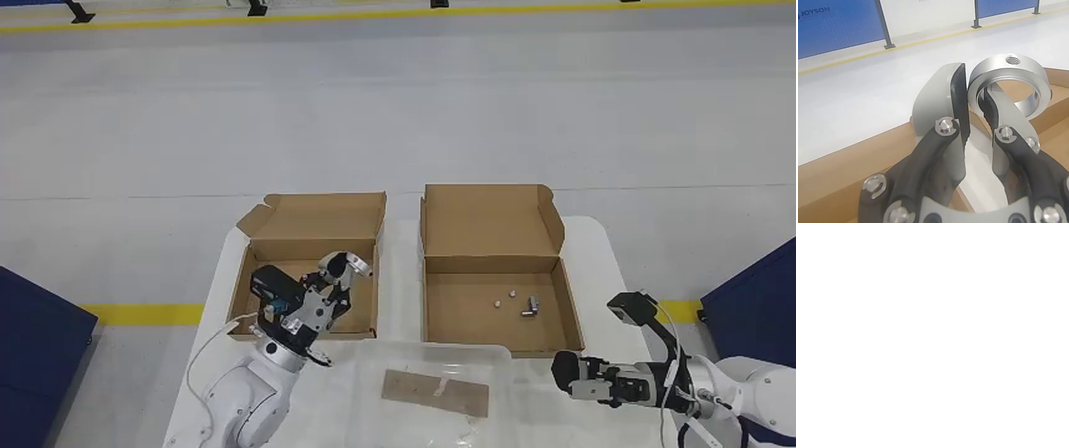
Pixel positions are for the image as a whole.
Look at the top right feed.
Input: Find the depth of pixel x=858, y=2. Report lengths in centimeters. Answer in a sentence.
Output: Looking through the camera, pixel x=858, y=2 is about 265.5 centimeters away.
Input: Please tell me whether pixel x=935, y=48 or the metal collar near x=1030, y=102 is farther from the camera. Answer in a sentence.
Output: Of pixel x=935, y=48 and the metal collar near x=1030, y=102, the one sitting further away is pixel x=935, y=48.
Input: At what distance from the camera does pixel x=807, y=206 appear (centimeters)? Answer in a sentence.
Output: Seen from the camera, pixel x=807, y=206 lies at a depth of 39.4 centimeters.
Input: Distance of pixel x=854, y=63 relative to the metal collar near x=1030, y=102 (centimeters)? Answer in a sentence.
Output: The distance of the metal collar near x=1030, y=102 from pixel x=854, y=63 is about 300.1 centimeters.
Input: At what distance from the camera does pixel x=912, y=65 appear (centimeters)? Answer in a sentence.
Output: In this image, the depth of pixel x=912, y=65 is roughly 256.2 centimeters.
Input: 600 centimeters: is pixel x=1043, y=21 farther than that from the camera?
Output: no
